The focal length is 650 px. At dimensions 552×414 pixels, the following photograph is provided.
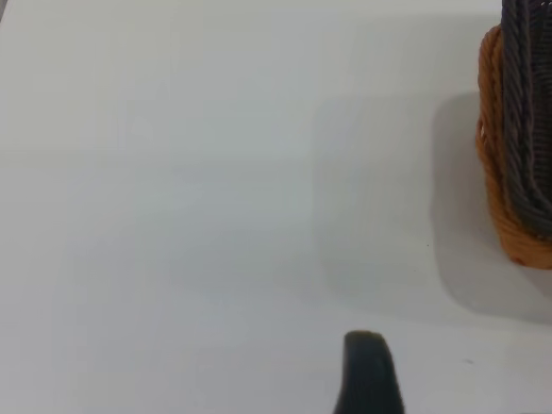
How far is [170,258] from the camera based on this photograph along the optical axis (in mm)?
526

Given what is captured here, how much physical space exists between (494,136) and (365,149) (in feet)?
0.423

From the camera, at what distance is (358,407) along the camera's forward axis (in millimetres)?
95

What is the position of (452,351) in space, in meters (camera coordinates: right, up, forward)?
(0.130, -0.107, 0.479)

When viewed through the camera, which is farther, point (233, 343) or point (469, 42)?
point (469, 42)

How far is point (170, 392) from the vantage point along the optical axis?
473 mm

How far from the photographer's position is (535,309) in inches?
19.41

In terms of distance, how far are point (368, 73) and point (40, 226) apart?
1.054 ft

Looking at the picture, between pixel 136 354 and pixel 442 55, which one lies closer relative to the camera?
pixel 136 354

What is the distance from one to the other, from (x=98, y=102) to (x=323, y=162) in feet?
0.709

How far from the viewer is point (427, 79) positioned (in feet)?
1.990

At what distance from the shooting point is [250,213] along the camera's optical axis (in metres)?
0.544

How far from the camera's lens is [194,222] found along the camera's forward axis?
1.774 ft

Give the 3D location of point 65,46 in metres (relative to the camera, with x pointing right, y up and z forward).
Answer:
(-0.203, 0.155, 0.641)

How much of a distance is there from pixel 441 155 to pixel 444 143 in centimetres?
1.4

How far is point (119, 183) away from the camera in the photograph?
562 millimetres

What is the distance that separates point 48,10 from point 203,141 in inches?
9.03

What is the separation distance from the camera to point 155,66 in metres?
0.624

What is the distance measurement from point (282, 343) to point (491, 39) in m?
0.283

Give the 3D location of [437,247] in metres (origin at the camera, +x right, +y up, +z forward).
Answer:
(0.130, -0.033, 0.522)

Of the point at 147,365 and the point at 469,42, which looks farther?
the point at 469,42
